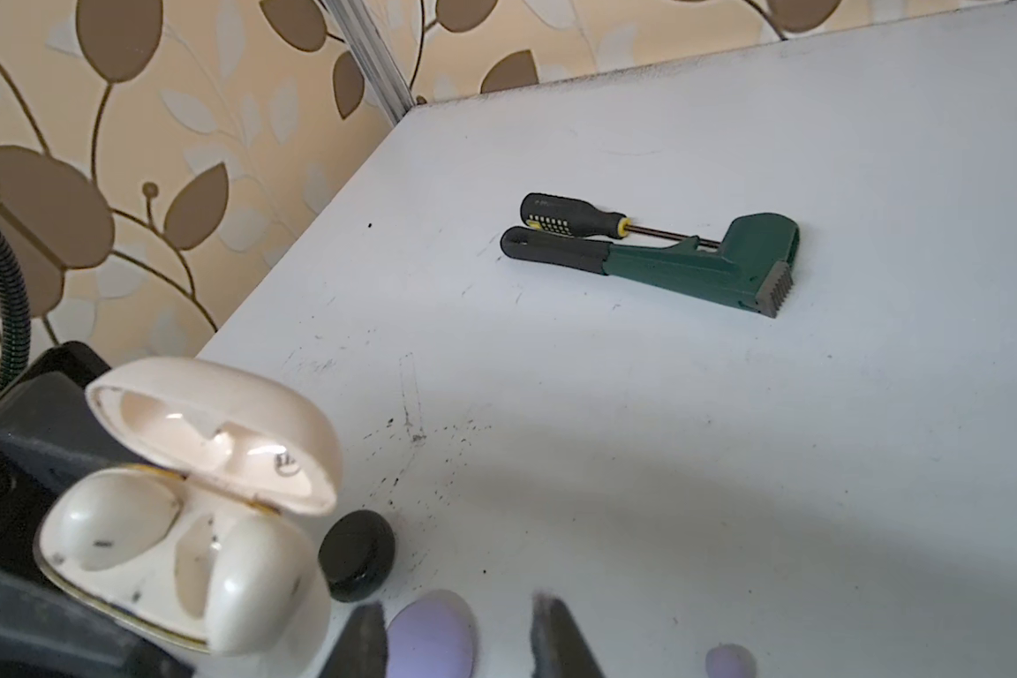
Do you know how wide the lid located at (208, 419) is? -> about 2 cm
How far is the lid located at (208, 419) from the white earbud located at (114, 516)? -> about 2 cm
Find the distance between the lid located at (208, 419) and the camera. -> about 11 cm
